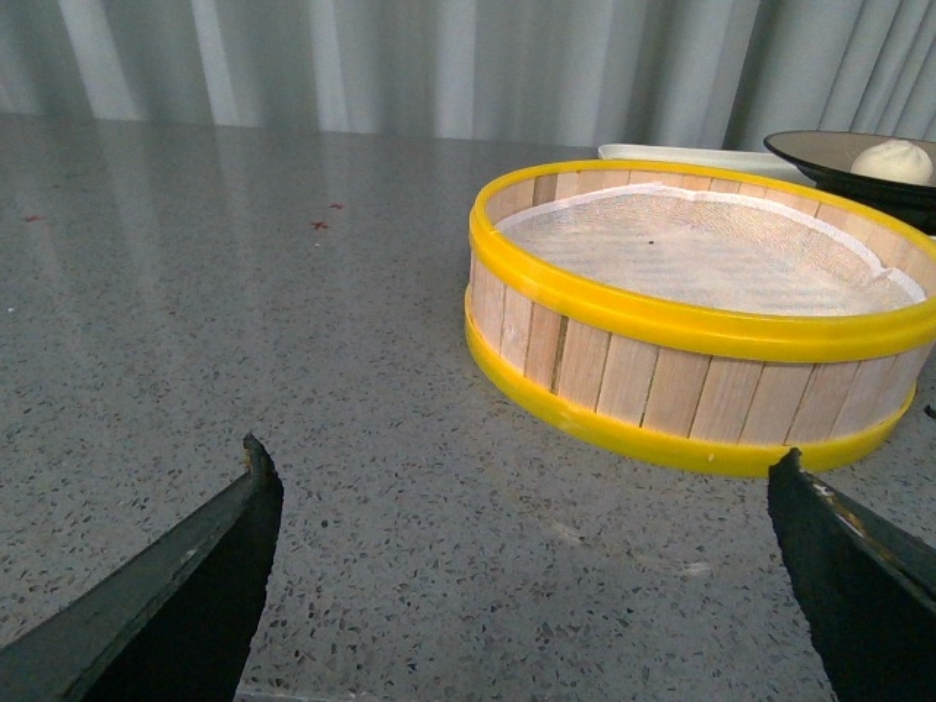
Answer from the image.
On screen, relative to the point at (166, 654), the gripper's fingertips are higher.
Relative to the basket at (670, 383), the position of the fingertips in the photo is lower.
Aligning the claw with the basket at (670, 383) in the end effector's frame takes 64 millimetres to the right and 42 millimetres down.
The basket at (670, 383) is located 125 millimetres from the end effector's fingertips.
